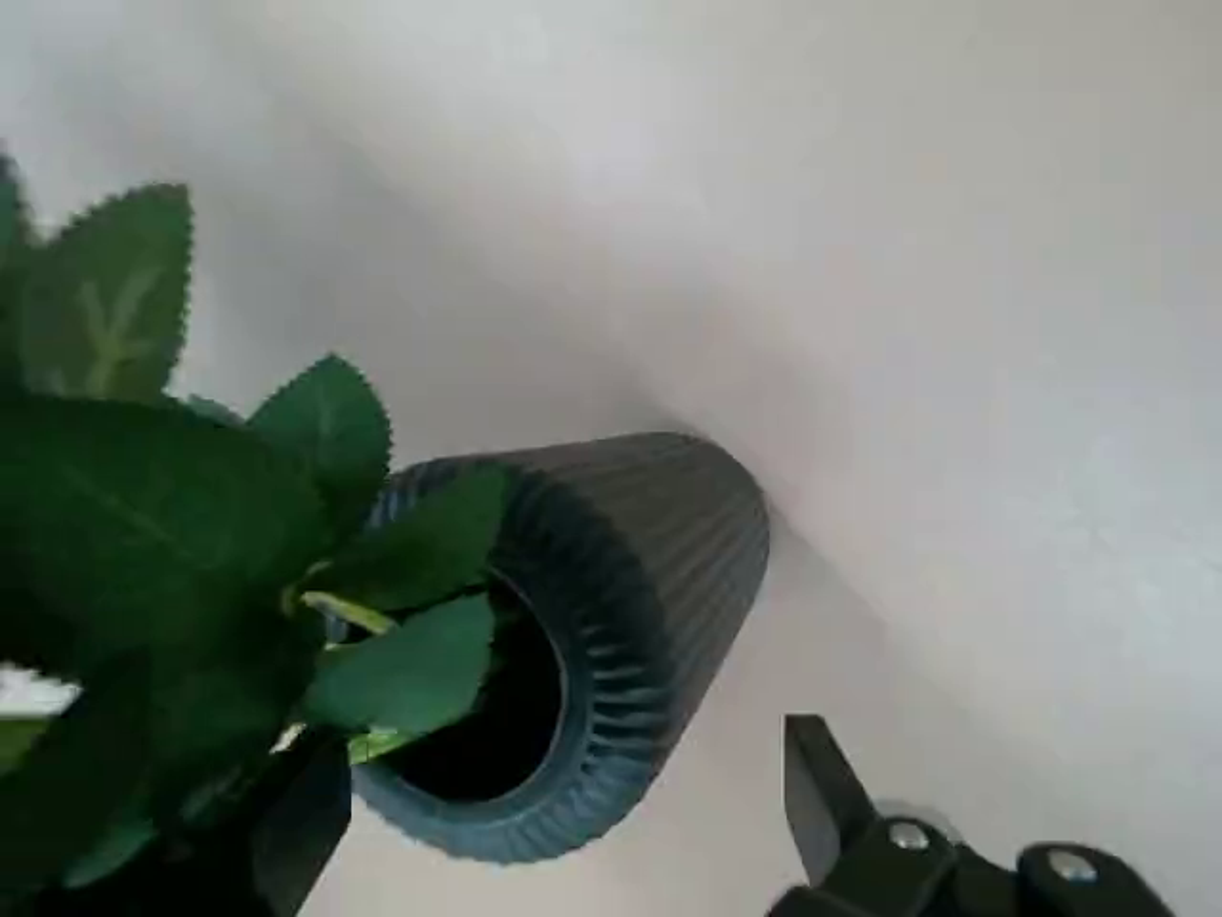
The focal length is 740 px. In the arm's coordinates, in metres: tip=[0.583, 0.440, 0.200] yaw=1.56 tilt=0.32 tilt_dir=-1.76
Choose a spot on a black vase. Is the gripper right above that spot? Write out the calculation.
Black vase: at (631, 558)
Going straight down, the gripper lands at: (615, 676)
Error right in the picture ≈ 0.001 m
Error up in the picture ≈ 0.027 m
Picture right, in the arm's axes = (cos(yaw), sin(yaw)) = (cos(1.56), sin(1.56)) = (0.011, 1.000)
Picture up, in the arm's axes = (-sin(yaw), cos(yaw)) = (-1.000, 0.011)
Move = error right · picture right + error up · picture up = 0.001 · (0.011, 1.000) + 0.027 · (-1.000, 0.011) = (-0.027, 0.001) m
New position = tip + move = (0.583, 0.440) + (-0.027, 0.001) = (0.556, 0.441) m
Distance to move = √((-0.027)² + 0.001²) = 0.027 m
Lined up (within 0.02 m)? 0.027 ≥ 0.02, so no
